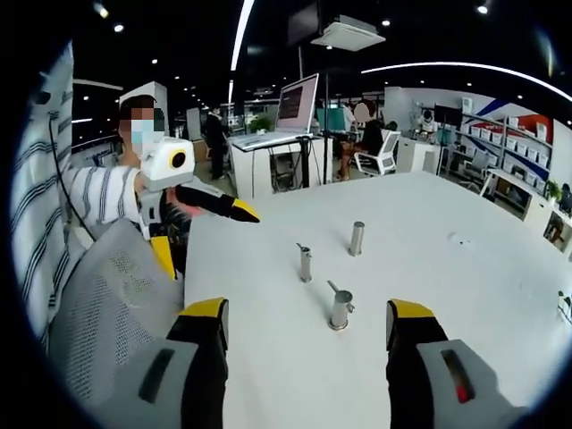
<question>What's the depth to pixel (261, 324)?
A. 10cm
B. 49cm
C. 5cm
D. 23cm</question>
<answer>D</answer>
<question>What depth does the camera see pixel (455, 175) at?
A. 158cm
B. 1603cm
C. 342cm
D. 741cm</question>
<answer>C</answer>
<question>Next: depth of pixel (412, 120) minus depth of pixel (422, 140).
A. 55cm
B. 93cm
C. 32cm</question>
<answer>B</answer>
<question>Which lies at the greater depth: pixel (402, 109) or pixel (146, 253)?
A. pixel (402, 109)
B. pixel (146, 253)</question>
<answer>A</answer>
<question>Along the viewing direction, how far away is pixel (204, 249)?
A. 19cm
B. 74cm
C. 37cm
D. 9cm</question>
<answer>C</answer>
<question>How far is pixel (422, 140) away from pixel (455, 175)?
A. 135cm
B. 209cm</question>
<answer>A</answer>
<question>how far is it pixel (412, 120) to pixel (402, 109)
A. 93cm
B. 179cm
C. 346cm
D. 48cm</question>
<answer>D</answer>
